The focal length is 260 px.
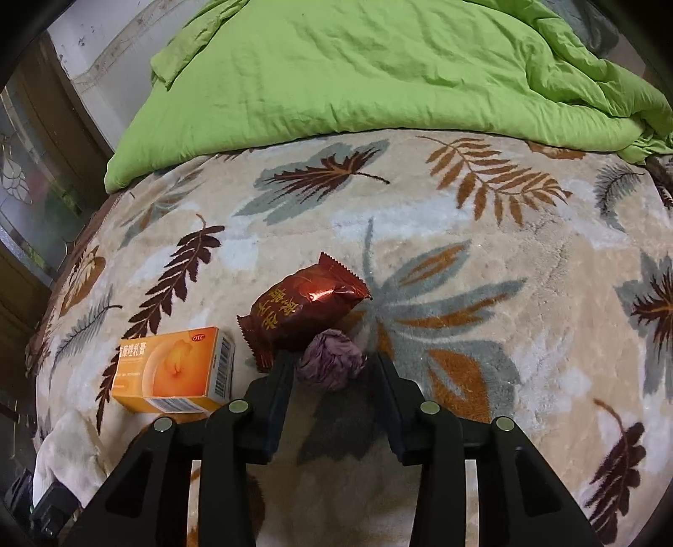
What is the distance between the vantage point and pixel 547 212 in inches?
5.39

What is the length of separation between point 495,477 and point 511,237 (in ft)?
0.516

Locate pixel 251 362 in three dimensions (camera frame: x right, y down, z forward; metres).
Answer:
(-0.049, 0.044, 0.148)

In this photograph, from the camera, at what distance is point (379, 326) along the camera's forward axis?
142mm

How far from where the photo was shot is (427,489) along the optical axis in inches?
1.76

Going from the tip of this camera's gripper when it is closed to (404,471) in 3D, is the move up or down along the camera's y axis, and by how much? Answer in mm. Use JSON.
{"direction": "down", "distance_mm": 48}

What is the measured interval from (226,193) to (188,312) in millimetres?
157

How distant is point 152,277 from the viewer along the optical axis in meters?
0.213

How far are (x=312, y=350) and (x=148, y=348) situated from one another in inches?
4.75

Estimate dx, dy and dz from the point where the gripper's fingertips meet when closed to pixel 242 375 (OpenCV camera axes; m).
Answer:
(-0.055, 0.015, 0.015)

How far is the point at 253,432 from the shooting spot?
0.068 m

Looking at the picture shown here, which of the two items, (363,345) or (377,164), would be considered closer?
(363,345)

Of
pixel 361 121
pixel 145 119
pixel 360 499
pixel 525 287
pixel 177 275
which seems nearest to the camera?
pixel 360 499

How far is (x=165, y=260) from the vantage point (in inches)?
8.76

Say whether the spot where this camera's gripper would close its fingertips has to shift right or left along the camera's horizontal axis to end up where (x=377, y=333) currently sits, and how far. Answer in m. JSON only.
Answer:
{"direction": "right", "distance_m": 0.024}

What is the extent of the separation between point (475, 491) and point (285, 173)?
1.032 feet

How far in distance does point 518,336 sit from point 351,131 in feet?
0.967

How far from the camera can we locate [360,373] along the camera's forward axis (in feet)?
0.423

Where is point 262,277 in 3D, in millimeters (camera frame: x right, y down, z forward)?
(-50, -10, 182)

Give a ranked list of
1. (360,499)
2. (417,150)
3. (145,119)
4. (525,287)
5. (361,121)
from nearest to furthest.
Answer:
(360,499)
(525,287)
(417,150)
(361,121)
(145,119)

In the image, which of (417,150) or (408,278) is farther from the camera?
(417,150)

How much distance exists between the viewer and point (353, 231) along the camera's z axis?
0.594 feet

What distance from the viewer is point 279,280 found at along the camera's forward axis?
0.176 meters

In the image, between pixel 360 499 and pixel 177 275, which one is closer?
pixel 360 499

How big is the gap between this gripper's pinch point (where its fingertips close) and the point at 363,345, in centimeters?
2.0

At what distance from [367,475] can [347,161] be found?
0.266 meters

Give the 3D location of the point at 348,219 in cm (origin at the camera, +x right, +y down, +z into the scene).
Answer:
(1.3, -5.4, 19.0)
